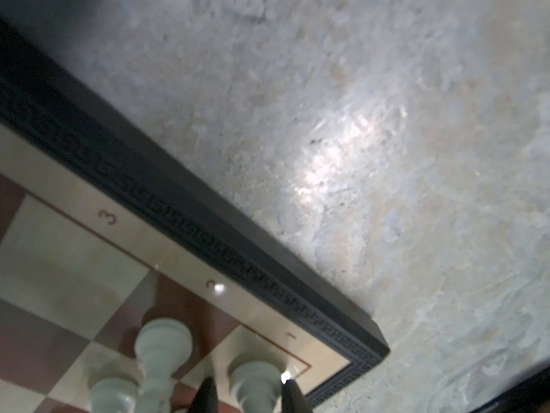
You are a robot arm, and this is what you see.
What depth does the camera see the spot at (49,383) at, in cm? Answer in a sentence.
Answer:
The camera is separated from the spot at (49,383) by 8 cm.
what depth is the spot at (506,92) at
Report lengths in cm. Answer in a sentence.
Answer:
The spot at (506,92) is at a depth of 8 cm.
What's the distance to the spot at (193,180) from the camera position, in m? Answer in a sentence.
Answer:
The estimated depth of the spot at (193,180) from the camera is 0.07 m.
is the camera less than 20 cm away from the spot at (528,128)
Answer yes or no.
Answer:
yes
